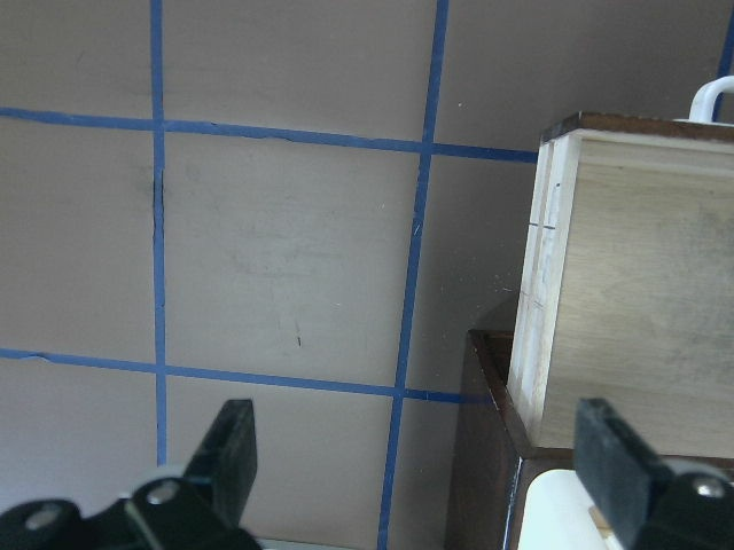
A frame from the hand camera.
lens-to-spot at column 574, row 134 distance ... 30.7cm
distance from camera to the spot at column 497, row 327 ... 50.7cm
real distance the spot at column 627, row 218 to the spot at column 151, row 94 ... 40.0cm
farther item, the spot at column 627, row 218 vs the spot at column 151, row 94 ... the spot at column 151, row 94
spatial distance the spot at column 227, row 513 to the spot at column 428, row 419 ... 43.7cm
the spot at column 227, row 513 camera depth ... 11.5cm
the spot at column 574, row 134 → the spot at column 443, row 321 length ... 24.2cm
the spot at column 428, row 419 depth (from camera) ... 53.4cm
